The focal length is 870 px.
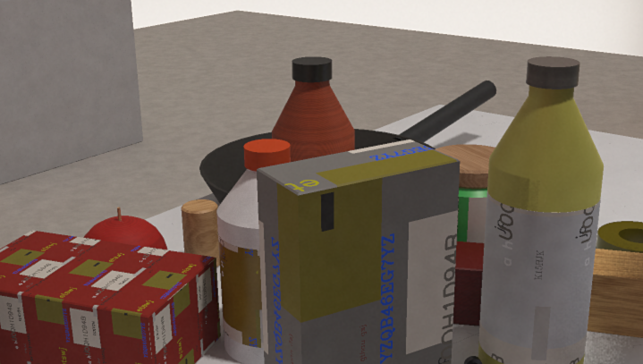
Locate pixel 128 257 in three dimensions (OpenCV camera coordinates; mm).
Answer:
(-133, 52, 599)

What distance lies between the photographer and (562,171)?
0.50 meters

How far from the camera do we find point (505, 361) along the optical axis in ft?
1.81

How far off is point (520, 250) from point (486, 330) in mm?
68

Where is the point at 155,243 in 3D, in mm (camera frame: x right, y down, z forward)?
(-126, 47, 658)

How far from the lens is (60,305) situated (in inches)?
21.24

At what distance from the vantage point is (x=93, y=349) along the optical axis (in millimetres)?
542

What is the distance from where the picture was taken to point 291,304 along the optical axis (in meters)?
0.40

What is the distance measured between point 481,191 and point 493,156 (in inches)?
5.24

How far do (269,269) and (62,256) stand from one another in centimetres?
24.4

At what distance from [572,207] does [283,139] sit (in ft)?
0.73

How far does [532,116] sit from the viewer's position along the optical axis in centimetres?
51.2

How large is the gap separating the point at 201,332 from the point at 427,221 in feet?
0.77

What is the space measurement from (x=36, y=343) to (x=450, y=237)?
29.0 centimetres

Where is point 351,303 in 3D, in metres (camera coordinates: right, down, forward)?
(0.014, 0.057, 0.406)

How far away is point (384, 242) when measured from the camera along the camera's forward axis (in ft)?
1.33

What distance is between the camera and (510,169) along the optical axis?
0.52 metres

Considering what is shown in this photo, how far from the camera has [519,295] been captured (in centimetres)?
53.2
